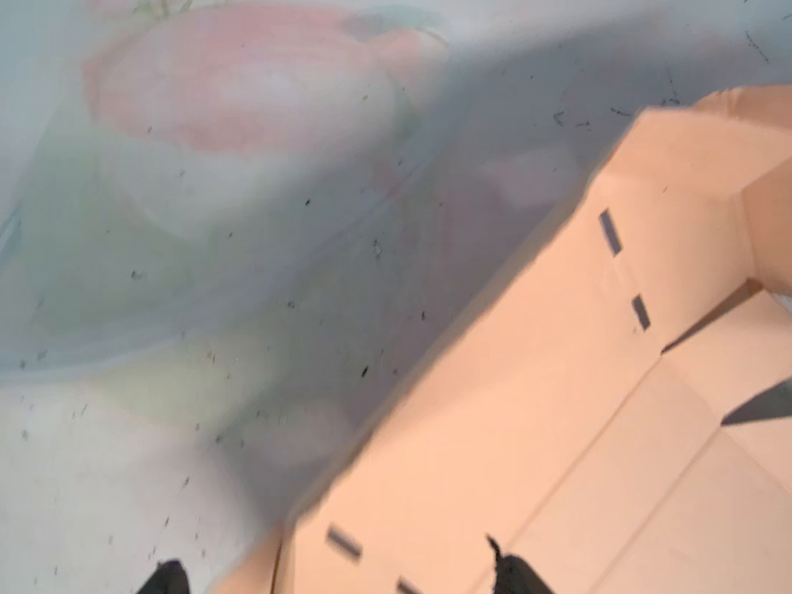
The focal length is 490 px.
[INFO] the box @ column 734, row 550 lateral displacement from the gripper axis: right 0.175 meters
[INFO] the box @ column 734, row 550 along-axis offset from fingertips: 0.080 meters
